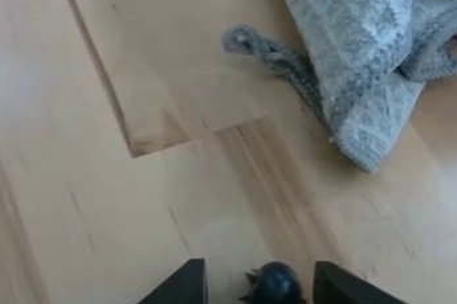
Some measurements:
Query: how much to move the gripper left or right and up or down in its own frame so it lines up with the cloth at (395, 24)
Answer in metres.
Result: Right 0.026 m, then up 0.060 m
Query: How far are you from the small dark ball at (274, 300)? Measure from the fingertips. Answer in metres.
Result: About 0.005 m
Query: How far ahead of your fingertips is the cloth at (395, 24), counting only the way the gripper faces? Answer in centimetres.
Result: About 0.9 cm
